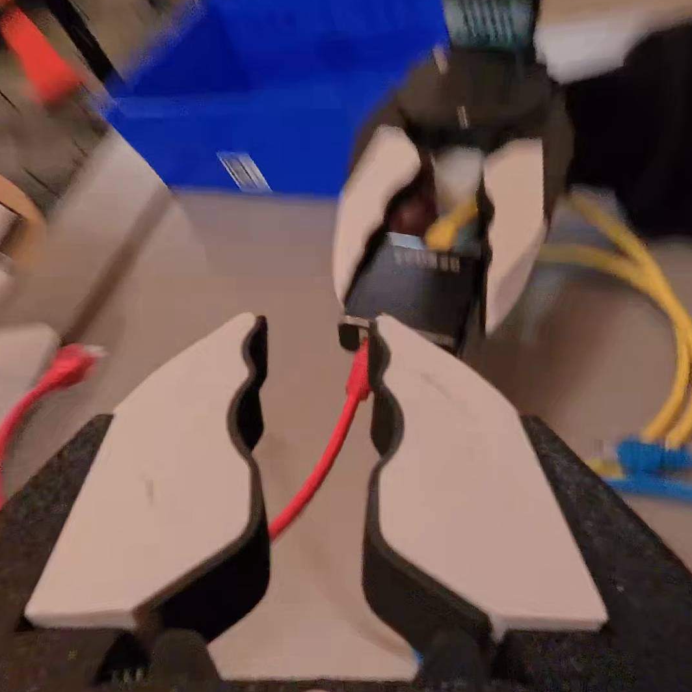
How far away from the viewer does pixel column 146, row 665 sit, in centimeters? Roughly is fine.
Roughly 6 centimeters
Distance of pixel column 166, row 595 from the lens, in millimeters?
Roughly 62 millimeters
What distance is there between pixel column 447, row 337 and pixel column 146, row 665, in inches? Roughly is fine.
Roughly 7 inches
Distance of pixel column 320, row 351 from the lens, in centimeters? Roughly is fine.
Roughly 38 centimeters
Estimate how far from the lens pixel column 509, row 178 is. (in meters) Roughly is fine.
Roughly 0.25 meters
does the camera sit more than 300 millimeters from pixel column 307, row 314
Yep
